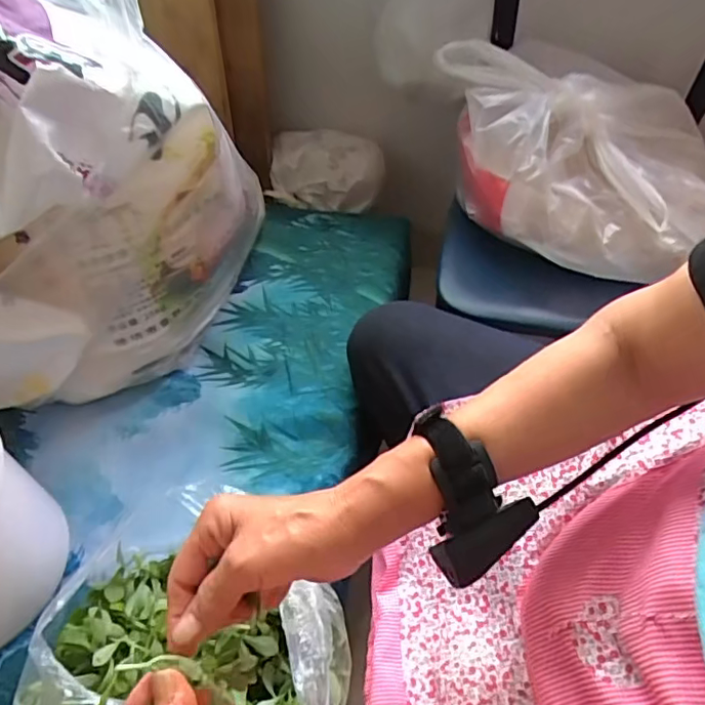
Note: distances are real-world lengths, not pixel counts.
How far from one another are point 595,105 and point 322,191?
48.7 cm

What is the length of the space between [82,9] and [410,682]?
0.64 metres

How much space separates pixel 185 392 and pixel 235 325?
0.11 metres

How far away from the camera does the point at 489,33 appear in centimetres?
91.8

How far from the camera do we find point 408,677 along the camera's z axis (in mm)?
431

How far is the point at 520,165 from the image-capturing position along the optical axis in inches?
26.38

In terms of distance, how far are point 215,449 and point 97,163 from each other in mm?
312

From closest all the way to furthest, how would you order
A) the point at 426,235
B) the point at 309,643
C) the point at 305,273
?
the point at 309,643 → the point at 305,273 → the point at 426,235

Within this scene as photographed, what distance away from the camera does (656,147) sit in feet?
2.38

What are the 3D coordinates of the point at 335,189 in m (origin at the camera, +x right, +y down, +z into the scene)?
(-0.030, -0.293, 1.023)

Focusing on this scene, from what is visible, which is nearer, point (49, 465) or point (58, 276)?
point (58, 276)

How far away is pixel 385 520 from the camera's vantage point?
334 mm

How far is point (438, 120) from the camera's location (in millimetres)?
898

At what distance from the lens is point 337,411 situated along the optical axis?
647mm

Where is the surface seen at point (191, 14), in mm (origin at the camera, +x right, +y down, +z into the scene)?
(-264, -553, 936)

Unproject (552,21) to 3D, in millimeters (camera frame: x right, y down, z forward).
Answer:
(295, -487, 840)

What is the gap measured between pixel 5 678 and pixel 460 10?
3.189 ft

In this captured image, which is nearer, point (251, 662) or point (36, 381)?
point (251, 662)

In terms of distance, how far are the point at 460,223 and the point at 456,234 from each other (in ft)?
0.07

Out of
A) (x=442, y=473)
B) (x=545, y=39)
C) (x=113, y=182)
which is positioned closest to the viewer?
(x=442, y=473)

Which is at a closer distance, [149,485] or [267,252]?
[149,485]

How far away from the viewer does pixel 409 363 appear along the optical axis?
1.874 ft

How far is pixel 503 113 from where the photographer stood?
2.236 ft
